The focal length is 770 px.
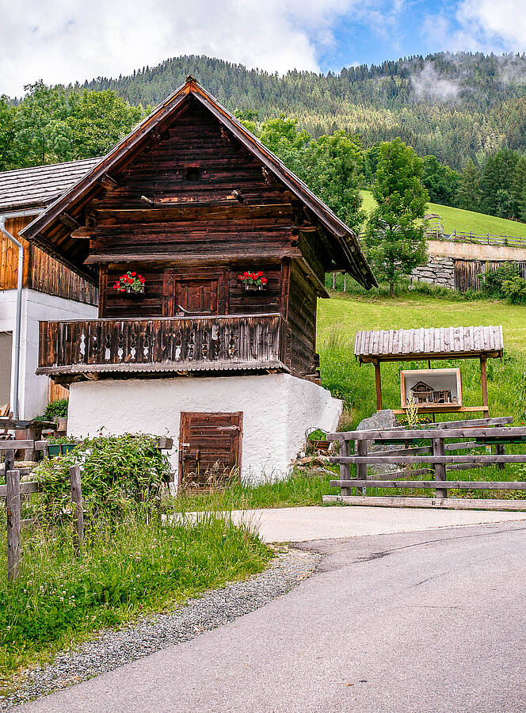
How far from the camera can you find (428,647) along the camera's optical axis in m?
5.19

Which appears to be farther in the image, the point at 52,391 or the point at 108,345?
the point at 52,391

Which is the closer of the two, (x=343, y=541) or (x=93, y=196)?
(x=343, y=541)

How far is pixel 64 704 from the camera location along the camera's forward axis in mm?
4598

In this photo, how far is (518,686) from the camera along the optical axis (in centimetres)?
443

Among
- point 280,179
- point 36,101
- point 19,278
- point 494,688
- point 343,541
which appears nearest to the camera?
point 494,688

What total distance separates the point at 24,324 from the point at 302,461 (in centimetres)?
1006

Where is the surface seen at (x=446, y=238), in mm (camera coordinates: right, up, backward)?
(14187, 9101, -59250)

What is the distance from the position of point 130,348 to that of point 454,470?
7.52 meters

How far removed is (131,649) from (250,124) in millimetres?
54955

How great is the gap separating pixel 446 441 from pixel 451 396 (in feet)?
5.50

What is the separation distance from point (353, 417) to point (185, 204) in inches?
333

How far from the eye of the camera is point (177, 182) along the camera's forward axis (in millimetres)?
18750

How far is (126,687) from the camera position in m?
4.80

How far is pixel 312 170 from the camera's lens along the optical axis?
175 feet

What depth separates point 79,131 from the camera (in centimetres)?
4112

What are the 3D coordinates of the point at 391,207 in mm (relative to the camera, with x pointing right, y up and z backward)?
(8225, 9541, -48938)

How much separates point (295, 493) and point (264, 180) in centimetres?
770

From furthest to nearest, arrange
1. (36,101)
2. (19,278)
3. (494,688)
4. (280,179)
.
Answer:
(36,101) > (19,278) > (280,179) > (494,688)

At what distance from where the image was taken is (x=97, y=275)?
21609 millimetres

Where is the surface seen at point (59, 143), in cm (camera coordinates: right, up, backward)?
(-1041, 1086, -3909)

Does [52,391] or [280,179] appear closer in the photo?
[280,179]

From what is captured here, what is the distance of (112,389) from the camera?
18.0m
